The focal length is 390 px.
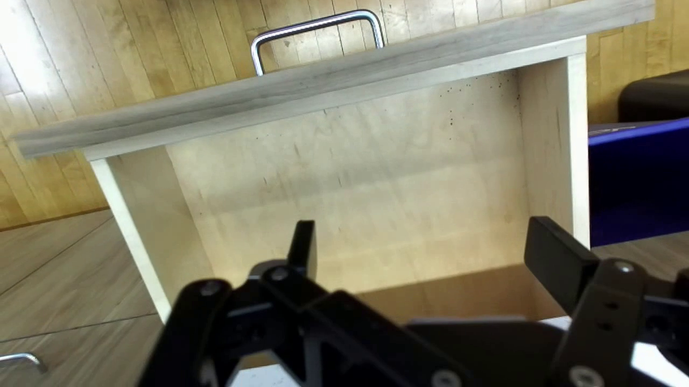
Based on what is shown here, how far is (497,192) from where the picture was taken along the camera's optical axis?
1.293 ft

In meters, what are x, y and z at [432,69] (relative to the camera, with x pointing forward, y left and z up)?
(0.260, -0.056, 0.079)

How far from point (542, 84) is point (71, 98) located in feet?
3.91

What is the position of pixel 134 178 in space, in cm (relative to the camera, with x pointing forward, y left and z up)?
(33.0, 17.9, 0.9)

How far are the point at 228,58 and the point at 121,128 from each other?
2.708 ft

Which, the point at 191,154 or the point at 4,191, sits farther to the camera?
the point at 4,191

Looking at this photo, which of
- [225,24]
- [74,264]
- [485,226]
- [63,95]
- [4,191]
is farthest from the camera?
[4,191]

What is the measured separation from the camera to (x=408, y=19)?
0.99 metres

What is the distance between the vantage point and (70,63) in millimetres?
1038

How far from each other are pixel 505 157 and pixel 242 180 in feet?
0.85

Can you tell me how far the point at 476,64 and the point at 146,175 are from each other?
0.28 meters

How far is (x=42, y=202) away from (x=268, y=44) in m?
0.83

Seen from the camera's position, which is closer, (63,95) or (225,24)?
(225,24)

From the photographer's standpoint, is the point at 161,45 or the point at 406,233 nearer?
the point at 406,233

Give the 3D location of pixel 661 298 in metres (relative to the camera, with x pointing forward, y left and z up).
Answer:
(0.106, -0.084, -0.029)

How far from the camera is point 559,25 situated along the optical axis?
244 millimetres

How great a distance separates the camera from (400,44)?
0.819ft

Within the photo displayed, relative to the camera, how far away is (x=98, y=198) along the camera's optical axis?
3.814 ft

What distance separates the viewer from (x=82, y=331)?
1.645ft

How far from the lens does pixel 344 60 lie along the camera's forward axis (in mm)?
253

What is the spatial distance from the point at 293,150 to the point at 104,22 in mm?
926

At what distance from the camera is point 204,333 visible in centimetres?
8.9

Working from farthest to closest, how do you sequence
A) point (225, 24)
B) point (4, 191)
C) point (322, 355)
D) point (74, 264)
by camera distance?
point (4, 191), point (225, 24), point (74, 264), point (322, 355)
